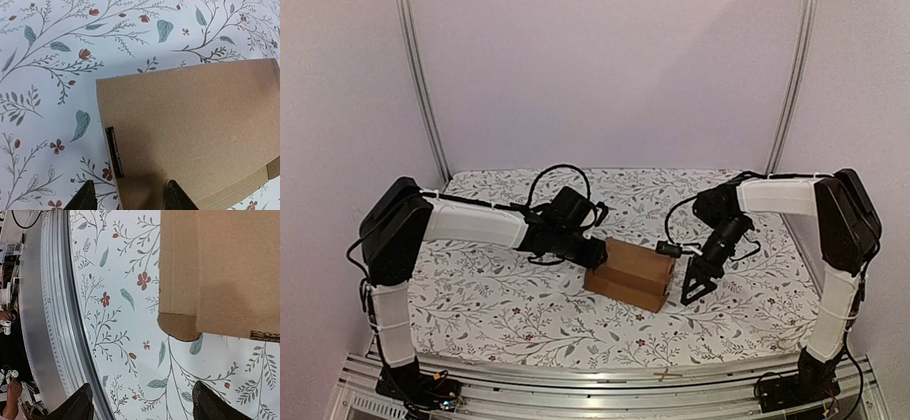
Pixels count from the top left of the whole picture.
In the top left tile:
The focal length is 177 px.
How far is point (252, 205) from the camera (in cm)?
15.1
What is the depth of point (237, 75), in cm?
12.4
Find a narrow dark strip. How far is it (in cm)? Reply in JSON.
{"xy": [115, 153], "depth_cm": 9.7}
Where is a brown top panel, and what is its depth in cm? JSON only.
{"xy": [199, 132], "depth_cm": 10.6}
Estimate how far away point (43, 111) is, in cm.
14.3
